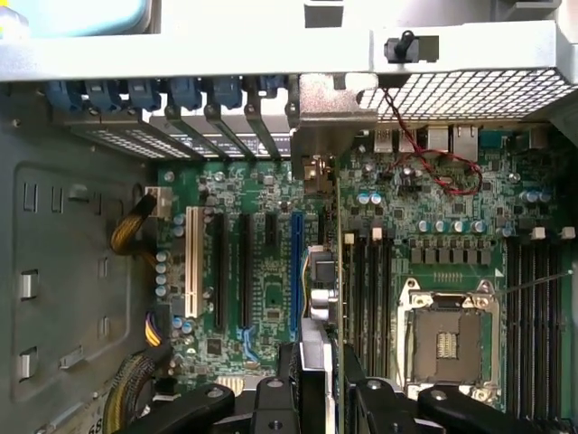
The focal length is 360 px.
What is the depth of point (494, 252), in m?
0.27
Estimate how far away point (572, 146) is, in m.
0.26
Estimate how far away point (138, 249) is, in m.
0.27
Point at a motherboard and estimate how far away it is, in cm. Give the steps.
Location: (436, 261)
Edge pixels: (157, 264), (551, 274)
Size in pixels = √((551 − 157)² + (274 − 264)²) = 394 px
Real size ≈ 30.2 cm
Depth = focal length × real size / size in pixels = 360 × 30.2 / 394 = 27.6 cm
